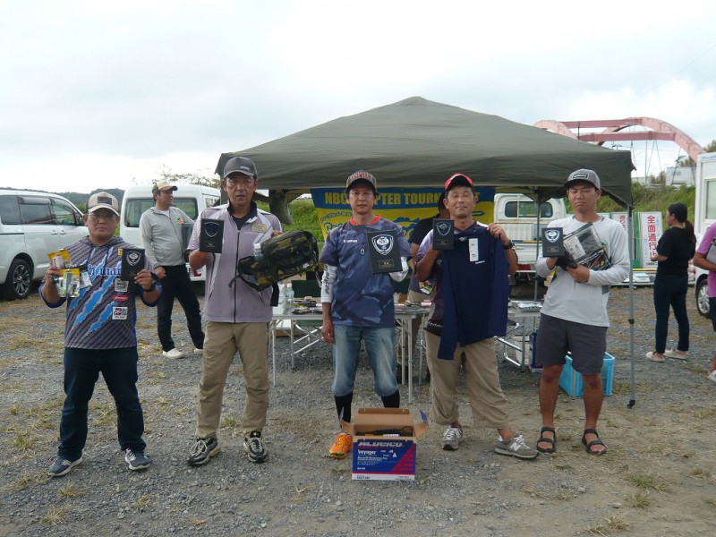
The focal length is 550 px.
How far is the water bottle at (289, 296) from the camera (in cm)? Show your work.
Edges: (289, 282), (289, 312)
Actual size ≈ 28.0 cm
Size in the image = 312 − 282 = 30 px
Depth = focal length × actual size ÷ size in the image = 550 × 28.0 ÷ 30 = 513.3 cm
